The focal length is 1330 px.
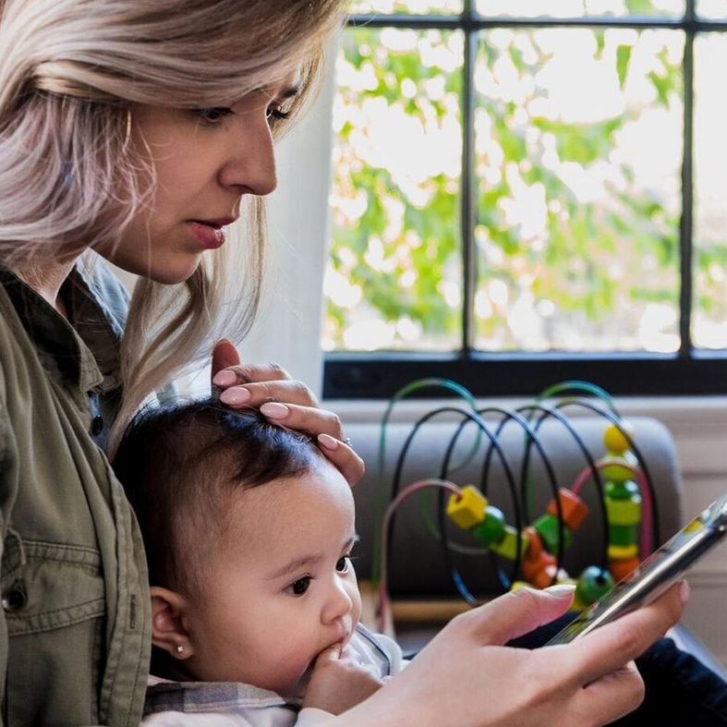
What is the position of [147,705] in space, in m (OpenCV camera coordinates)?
(-0.17, 0.27, 1.08)

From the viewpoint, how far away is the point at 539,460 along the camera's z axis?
206 centimetres

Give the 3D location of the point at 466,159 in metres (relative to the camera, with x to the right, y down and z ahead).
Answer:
(0.18, -0.36, 2.31)

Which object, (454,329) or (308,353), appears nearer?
(308,353)

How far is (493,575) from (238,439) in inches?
38.7

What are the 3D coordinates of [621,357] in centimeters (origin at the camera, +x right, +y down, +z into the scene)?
(46, -1, 237)

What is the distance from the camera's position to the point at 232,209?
1.04m

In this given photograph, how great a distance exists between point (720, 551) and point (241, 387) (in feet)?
4.58

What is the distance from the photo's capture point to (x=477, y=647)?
87cm

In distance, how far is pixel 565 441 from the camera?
6.79 ft

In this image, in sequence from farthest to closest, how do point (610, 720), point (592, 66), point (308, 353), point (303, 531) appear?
point (592, 66) → point (308, 353) → point (303, 531) → point (610, 720)

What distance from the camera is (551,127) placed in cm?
236

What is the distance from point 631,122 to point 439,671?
1687 mm

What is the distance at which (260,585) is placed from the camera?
1.09m

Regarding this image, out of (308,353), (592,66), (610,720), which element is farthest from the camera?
(592,66)

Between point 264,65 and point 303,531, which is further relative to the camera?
point 303,531

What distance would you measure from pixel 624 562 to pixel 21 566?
1.15 metres

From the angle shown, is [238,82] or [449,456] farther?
[449,456]

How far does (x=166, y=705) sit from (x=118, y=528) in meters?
0.18

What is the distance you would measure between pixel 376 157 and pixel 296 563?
137 cm

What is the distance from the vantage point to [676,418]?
2.28m

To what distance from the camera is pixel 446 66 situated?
7.58 feet

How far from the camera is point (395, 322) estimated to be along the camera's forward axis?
7.89 feet
